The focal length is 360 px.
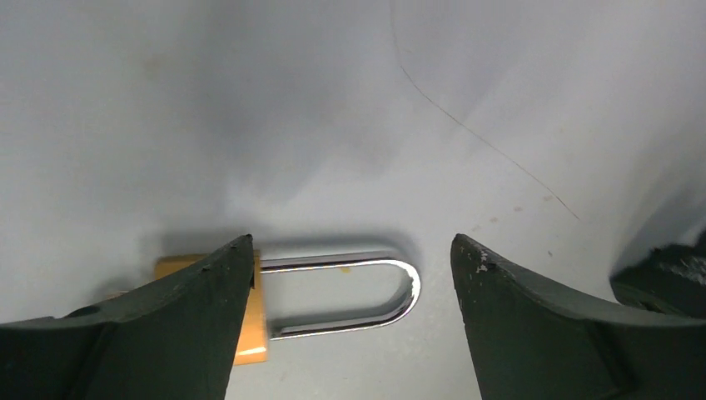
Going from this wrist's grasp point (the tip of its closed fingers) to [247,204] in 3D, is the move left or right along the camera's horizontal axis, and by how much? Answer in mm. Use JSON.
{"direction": "left", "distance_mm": 48}

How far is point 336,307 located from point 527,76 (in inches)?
6.07

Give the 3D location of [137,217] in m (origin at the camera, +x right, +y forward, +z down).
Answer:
(-0.096, 0.157, 0.008)

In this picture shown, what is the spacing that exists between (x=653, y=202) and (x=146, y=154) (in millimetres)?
283

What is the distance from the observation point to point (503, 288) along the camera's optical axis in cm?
9.7

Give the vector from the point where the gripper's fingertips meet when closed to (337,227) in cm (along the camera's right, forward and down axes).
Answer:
(-0.7, 2.9, -0.6)

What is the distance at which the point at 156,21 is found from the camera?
0.139 meters

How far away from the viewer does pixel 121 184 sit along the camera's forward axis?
152 millimetres

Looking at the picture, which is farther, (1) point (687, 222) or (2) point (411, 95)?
(1) point (687, 222)

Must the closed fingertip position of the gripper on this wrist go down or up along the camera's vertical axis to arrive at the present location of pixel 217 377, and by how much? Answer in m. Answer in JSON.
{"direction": "down", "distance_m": 0.036}

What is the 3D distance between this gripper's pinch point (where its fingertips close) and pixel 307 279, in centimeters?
4.5

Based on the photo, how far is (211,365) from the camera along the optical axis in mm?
105

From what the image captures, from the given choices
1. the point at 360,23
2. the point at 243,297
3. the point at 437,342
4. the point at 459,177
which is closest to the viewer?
the point at 243,297

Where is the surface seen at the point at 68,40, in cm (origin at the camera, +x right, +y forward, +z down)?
(-10.9, 13.5, -6.1)

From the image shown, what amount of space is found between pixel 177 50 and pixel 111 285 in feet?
0.357

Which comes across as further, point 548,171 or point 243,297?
point 548,171

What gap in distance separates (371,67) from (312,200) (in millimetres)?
67

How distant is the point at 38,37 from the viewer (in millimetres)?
133

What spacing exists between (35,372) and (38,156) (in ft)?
0.423

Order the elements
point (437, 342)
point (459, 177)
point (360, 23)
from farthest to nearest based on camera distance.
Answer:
1. point (437, 342)
2. point (459, 177)
3. point (360, 23)

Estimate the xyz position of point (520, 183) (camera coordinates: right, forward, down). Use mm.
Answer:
(90, 195, -9)

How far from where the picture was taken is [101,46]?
138 mm

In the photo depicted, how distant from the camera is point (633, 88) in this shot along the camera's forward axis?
0.640 feet

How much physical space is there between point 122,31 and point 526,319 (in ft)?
0.557

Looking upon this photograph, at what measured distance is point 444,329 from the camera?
21.0 cm

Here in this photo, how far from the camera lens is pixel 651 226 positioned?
8.84 inches

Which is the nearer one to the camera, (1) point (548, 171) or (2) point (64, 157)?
(2) point (64, 157)
